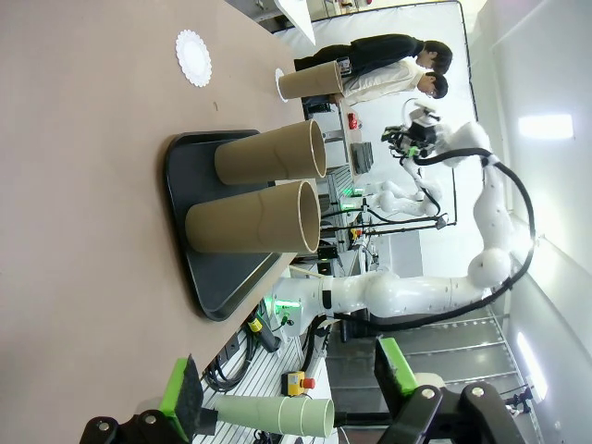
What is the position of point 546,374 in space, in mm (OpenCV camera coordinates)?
(3065, 1731, 2898)

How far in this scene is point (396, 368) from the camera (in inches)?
4.63

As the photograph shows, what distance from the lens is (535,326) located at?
128.82 inches

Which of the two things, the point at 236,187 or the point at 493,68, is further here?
the point at 493,68

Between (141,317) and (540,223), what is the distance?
4.223 m

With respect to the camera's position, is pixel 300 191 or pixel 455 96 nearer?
pixel 300 191

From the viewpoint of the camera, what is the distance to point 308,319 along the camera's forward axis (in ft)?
3.128

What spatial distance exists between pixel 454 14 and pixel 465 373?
4.269 meters

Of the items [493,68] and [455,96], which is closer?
[455,96]

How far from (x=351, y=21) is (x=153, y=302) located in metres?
3.740

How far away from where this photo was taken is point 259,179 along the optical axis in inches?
19.97

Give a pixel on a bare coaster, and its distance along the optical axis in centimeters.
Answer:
(192, 57), 44.9 centimeters

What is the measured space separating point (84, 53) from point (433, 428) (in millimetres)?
386

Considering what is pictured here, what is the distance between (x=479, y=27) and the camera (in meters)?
3.470

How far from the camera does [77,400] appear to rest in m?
0.228

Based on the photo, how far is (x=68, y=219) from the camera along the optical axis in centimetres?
25.0

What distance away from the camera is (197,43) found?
1.506 feet

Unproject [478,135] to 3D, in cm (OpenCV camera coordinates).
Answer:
(58.8, -29.2, 90.5)
